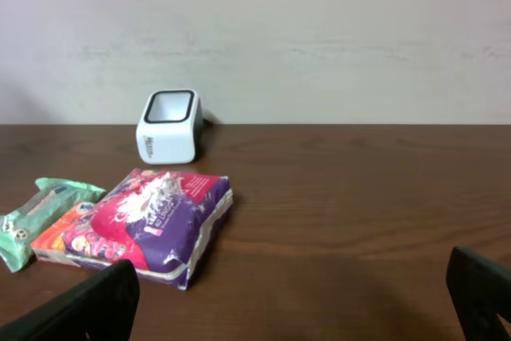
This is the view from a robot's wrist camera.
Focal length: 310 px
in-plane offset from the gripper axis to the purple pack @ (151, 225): 4.8 inches left, then 3.6 inches down
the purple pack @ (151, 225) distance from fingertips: 8.6 inches
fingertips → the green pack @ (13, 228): 13.9 inches
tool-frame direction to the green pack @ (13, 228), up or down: down
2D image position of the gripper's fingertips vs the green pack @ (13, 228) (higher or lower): lower
